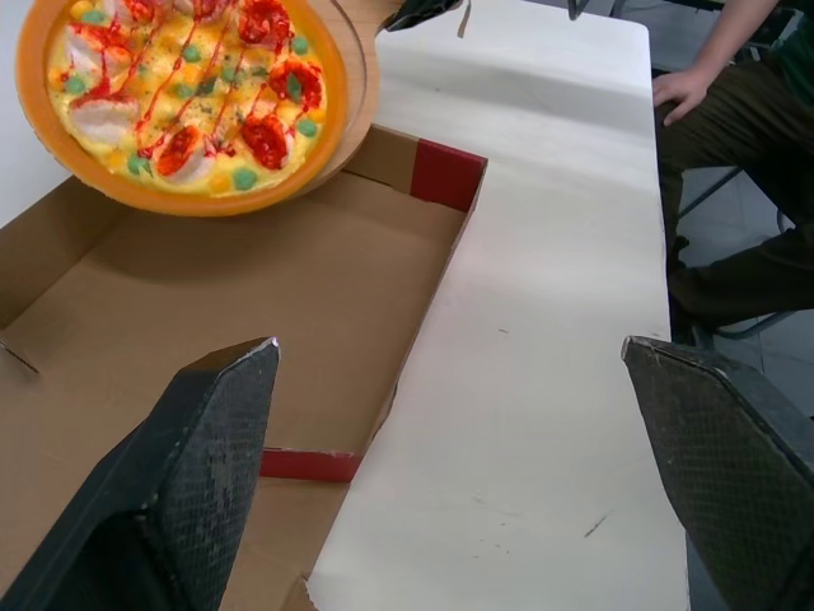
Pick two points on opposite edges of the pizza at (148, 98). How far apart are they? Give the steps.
Physical size ~ 13.9 cm
Opposite edges: (50, 98), (326, 98)
Size in pixels = 326 - 50 = 276 px
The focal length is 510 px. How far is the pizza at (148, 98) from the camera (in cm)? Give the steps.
Depth = focal length * physical size / size in pixels = 510 * 13.9 / 276 = 25.7 cm
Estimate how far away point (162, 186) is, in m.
0.26
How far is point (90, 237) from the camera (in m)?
0.30
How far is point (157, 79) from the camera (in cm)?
26.5
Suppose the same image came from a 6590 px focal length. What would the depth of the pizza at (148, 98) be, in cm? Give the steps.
Depth = focal length * physical size / size in pixels = 6590 * 13.9 / 276 = 331.9 cm
